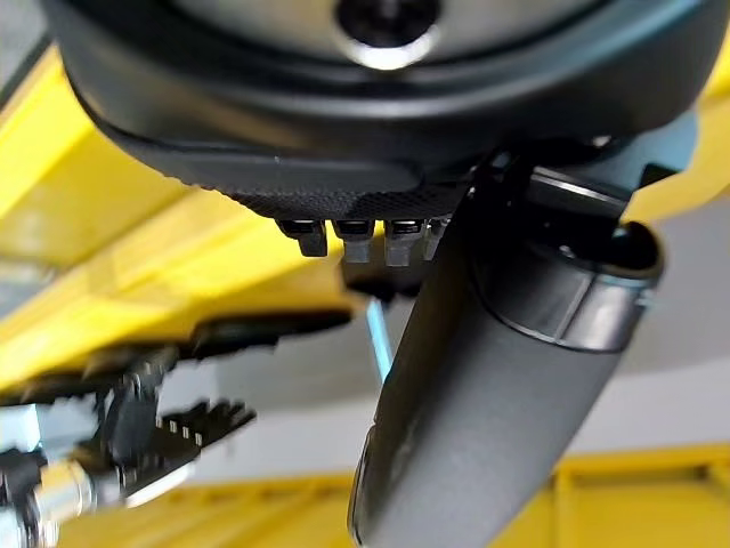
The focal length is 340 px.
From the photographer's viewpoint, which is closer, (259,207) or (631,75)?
(631,75)

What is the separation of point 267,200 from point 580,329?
0.070m

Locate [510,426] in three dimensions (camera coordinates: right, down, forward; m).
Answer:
(0.025, 0.027, 0.066)

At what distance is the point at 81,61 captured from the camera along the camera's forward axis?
0.048 m

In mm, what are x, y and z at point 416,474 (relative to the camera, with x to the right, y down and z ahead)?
(8, 43, 79)

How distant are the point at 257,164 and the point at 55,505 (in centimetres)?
42.3

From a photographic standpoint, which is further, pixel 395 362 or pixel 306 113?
pixel 395 362

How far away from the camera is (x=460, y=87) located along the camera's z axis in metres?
0.048

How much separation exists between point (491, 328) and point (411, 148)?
3.3 cm

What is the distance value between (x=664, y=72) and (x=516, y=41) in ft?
0.069

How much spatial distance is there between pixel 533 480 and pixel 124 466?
0.419 m

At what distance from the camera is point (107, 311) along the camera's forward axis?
1.329 feet

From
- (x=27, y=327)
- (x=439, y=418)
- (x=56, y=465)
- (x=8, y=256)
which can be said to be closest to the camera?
(x=439, y=418)

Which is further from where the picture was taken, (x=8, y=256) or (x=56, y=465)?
(x=8, y=256)

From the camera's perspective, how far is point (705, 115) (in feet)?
0.878

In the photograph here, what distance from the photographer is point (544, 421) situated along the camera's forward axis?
0.064 meters

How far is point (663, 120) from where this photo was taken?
0.051 meters

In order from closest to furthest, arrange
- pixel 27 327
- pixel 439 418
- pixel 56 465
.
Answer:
pixel 439 418 < pixel 56 465 < pixel 27 327

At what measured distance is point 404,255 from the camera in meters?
0.152

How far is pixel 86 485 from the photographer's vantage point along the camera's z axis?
32.0 cm

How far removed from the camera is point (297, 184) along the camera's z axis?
6.5cm

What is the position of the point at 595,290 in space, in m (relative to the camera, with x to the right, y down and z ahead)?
(0.033, 0.001, 0.053)

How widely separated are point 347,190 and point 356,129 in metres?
0.016
